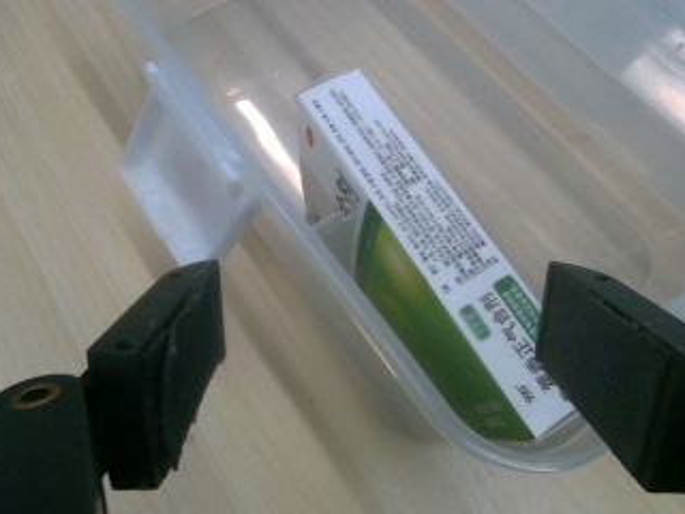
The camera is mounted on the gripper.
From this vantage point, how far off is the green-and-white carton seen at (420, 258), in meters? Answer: Maybe 0.150m.
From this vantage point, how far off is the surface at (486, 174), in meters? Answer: Maybe 0.280m.
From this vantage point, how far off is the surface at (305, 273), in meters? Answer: Maybe 0.250m.
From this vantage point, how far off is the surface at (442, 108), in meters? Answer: Maybe 0.297m.
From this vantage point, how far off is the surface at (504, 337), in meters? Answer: Maybe 0.141m.
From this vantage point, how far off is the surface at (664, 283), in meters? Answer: Maybe 0.261m.
